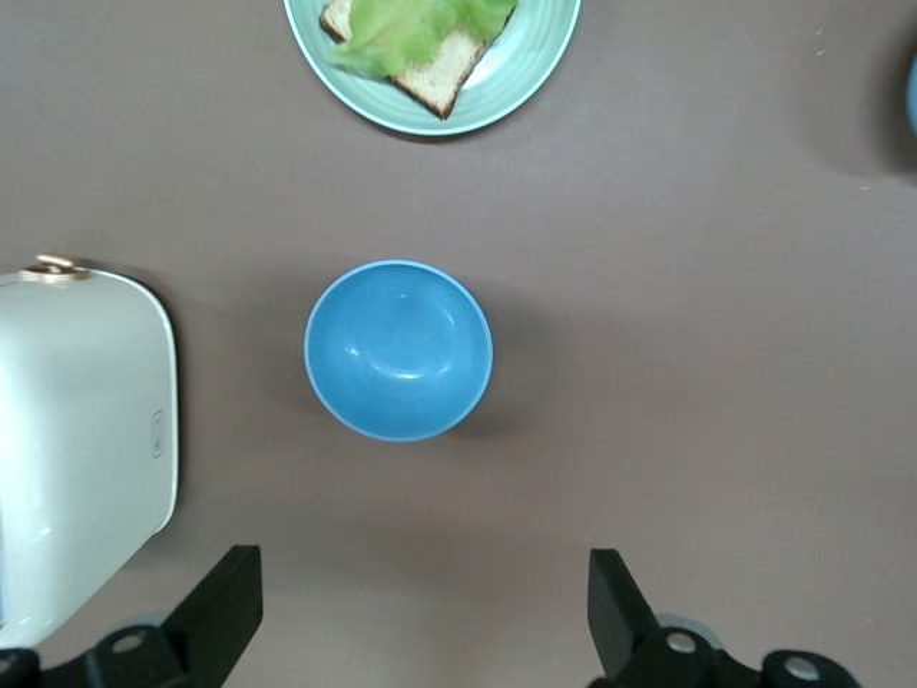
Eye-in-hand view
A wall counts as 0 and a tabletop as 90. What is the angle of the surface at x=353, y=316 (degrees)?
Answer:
49
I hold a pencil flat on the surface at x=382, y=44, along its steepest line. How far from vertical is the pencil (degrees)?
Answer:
70
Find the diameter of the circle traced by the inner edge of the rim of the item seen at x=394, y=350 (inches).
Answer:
4.9
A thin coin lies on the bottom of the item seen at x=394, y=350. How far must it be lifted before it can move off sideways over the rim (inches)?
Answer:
1.6
